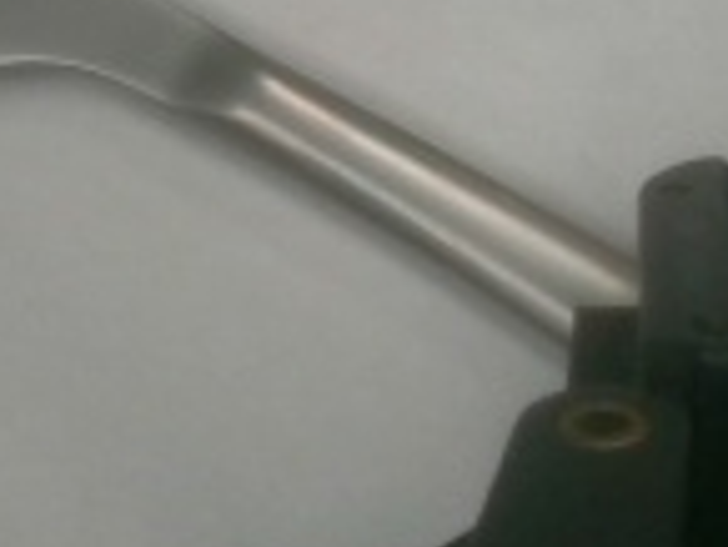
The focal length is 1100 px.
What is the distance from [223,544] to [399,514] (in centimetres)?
1.9

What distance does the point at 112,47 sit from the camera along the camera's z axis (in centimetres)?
14.1

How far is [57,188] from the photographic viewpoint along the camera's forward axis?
14.0 centimetres

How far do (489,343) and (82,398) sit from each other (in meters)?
0.046

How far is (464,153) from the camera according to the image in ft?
0.425

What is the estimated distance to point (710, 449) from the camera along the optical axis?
73mm

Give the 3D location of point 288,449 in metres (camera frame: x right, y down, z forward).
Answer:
(-0.007, 0.019, 0.129)

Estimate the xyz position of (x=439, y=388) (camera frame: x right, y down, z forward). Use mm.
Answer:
(9, 13, 126)

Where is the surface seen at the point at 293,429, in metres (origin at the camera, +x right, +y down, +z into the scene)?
(-0.007, 0.017, 0.129)

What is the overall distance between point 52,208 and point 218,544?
0.044 metres

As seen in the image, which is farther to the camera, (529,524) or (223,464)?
(223,464)

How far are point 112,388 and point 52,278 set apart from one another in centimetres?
1.5

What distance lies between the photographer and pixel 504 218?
127 millimetres

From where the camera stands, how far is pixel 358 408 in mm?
128

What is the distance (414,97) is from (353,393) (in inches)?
1.39

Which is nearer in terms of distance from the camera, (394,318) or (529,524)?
(529,524)

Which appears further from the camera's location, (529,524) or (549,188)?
(549,188)

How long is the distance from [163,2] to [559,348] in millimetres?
65

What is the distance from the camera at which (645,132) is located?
125 mm

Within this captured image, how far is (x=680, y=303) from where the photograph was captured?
3.06 inches

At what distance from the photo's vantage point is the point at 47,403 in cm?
13.6
